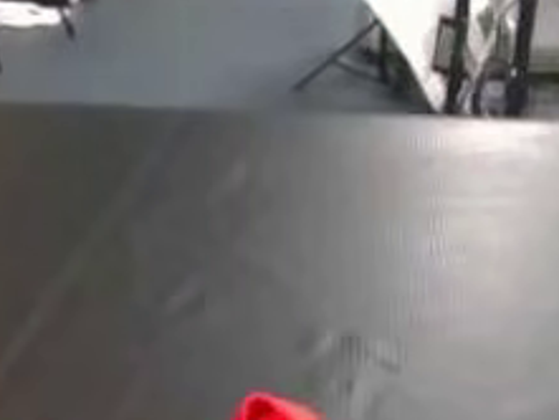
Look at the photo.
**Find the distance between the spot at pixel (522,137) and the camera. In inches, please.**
19.3 inches

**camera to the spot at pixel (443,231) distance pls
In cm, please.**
38.1 centimeters

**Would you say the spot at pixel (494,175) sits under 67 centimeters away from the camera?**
Yes

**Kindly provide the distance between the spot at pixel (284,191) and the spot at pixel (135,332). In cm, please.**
14.1 centimeters

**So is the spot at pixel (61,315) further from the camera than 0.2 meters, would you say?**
Yes

